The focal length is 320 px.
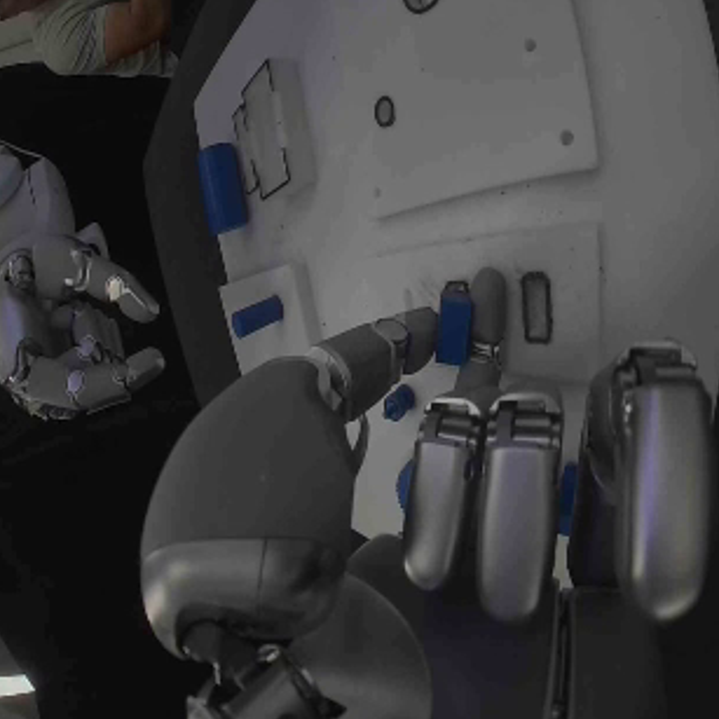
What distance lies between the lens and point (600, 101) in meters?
0.078

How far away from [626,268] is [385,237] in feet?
0.390

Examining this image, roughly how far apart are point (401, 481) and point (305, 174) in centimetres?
17.0

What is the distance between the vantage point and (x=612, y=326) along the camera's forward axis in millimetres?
100

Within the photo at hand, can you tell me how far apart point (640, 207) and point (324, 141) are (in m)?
0.168

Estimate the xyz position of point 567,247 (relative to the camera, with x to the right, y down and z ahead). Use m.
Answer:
(0.077, -0.034, 0.098)

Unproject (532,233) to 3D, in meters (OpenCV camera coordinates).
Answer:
(0.066, -0.039, 0.106)

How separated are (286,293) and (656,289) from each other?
0.221 m

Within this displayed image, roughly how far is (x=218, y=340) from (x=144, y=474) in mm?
1260

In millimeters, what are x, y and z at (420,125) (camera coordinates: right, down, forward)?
(25, -83, 124)

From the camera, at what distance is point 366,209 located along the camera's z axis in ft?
0.558

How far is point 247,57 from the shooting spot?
204 millimetres

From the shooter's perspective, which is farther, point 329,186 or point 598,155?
point 329,186

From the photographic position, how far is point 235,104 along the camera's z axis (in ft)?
0.755

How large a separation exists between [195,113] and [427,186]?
0.303 m

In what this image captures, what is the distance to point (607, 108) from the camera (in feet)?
0.253

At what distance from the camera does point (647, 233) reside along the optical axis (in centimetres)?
8.1

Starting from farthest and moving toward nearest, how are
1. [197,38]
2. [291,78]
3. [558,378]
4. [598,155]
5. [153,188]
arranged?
[153,188], [197,38], [291,78], [558,378], [598,155]

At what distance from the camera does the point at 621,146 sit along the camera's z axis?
7.8 cm

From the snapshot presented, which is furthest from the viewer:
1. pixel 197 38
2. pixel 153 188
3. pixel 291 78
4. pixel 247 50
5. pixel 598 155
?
pixel 153 188

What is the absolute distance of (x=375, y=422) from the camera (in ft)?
0.739

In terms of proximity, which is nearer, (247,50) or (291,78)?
(291,78)

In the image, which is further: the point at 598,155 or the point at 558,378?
the point at 558,378
